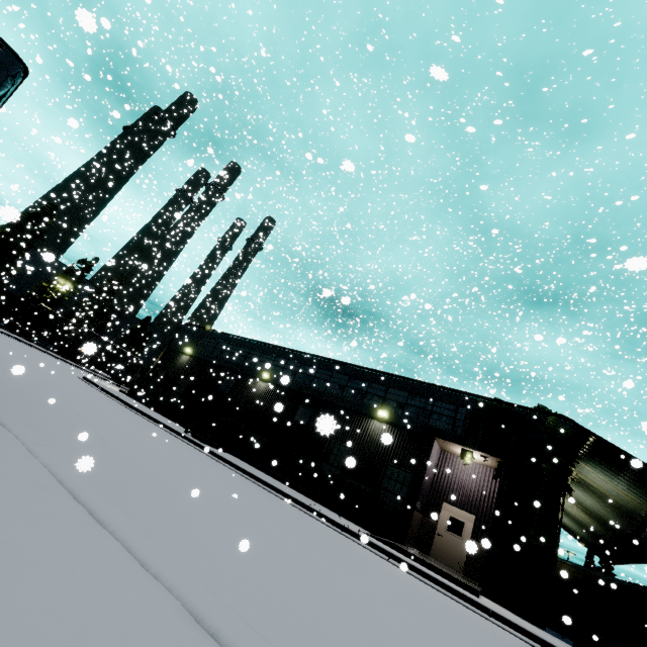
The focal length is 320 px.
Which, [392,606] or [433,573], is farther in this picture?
[433,573]

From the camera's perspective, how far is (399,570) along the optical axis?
1045 cm

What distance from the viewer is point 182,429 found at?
2155 cm

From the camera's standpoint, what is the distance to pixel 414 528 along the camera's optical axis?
607 inches

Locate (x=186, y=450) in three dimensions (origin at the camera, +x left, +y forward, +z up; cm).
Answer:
(582, 1373, -539)

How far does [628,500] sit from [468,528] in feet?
26.0

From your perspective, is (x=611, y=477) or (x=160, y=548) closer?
(x=160, y=548)

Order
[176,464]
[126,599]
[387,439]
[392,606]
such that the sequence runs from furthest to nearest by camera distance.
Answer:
[176,464] → [392,606] → [387,439] → [126,599]

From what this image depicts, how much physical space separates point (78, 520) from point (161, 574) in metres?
0.88

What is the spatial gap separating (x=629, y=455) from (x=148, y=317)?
245ft

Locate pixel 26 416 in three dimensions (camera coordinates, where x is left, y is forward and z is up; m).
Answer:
(5.76, 6.29, -1.80)

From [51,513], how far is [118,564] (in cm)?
75

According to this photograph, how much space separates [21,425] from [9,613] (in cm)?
383

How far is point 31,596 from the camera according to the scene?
64.0 inches

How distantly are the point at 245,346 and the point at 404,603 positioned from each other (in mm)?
21068

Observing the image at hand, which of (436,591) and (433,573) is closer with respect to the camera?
(436,591)

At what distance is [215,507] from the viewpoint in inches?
259

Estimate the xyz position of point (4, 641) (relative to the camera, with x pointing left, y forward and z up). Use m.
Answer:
(1.32, 1.33, -1.31)

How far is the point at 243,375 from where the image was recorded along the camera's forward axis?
2405 cm

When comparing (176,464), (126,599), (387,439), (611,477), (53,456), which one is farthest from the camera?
(611,477)

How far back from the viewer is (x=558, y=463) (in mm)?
13484

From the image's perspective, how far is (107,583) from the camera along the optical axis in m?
2.02

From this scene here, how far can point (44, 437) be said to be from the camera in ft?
18.1
